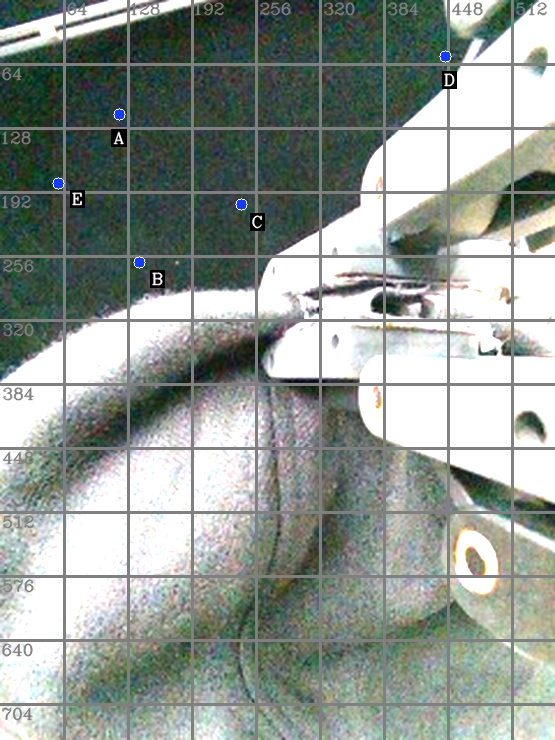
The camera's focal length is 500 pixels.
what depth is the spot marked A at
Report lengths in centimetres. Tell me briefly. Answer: 107.3 cm.
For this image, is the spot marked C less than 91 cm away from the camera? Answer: no
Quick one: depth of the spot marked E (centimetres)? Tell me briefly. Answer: Around 113.9 cm.
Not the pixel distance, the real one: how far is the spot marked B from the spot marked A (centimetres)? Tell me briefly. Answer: Straight line: 34.1 cm.
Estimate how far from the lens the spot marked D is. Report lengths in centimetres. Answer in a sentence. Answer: I'd say 109.0 cm.
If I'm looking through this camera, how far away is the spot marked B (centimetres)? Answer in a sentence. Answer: That's 126.5 cm.
